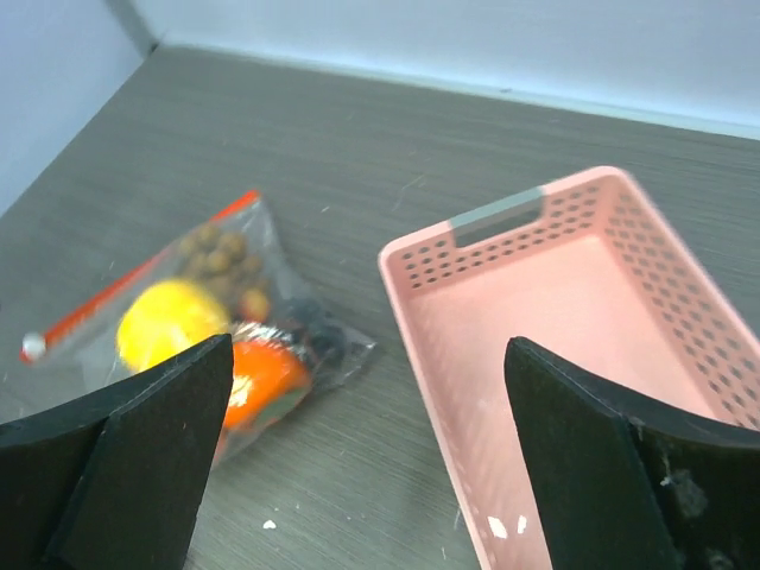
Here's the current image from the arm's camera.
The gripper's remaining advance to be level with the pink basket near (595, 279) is 19 cm.
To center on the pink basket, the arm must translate right.
